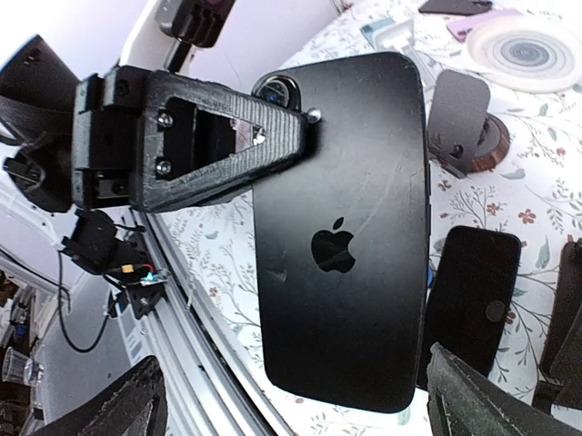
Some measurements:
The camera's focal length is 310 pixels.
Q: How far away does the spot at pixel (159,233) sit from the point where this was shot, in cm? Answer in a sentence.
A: The camera sees the spot at pixel (159,233) at a depth of 51.3 centimeters.
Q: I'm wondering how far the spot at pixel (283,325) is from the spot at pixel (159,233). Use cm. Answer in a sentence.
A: As the crow flies, the spot at pixel (159,233) to the spot at pixel (283,325) is 44.8 centimeters.
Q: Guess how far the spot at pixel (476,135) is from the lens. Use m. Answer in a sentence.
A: The depth of the spot at pixel (476,135) is 0.250 meters.
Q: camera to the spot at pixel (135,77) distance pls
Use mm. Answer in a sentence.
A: The spot at pixel (135,77) lies at roughly 117 millimeters from the camera.
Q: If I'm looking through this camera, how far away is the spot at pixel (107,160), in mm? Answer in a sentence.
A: The distance between the lens and the spot at pixel (107,160) is 123 millimeters.
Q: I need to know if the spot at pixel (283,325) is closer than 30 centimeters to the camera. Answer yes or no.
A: Yes
